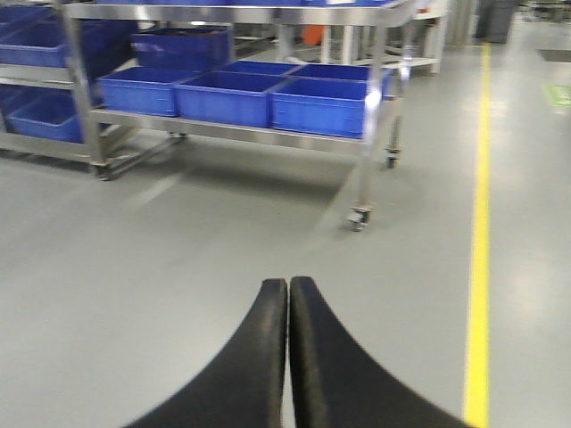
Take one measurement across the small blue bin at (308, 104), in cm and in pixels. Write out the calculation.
Physical span ≈ 39.4 cm
Endpoints: (273, 101), (363, 110)
Apparent span = sqrt((363 - 273)^2 + (110 - 101)^2) = 90 px
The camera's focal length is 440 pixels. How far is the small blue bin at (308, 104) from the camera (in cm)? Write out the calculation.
Depth = focal length * physical span / apparent span = 440 * 39.4 / 90 = 192.6 cm
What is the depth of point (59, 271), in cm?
171.4
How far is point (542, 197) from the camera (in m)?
2.165
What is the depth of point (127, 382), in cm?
124.5
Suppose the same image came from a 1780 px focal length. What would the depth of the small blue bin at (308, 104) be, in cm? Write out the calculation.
Depth = focal length * physical span / apparent span = 1780 * 39.4 / 90 = 779.2 cm
